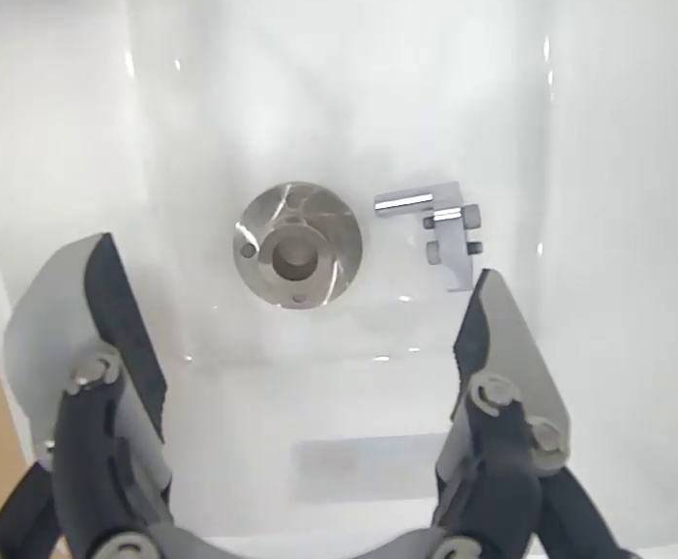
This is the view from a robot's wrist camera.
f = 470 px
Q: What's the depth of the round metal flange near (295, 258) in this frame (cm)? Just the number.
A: 19.1
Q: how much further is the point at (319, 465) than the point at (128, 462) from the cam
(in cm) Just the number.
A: 15.6
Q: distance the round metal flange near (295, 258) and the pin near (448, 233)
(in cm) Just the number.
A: 6.2
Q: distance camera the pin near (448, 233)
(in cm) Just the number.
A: 19.4
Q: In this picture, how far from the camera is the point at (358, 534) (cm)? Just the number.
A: 25.2
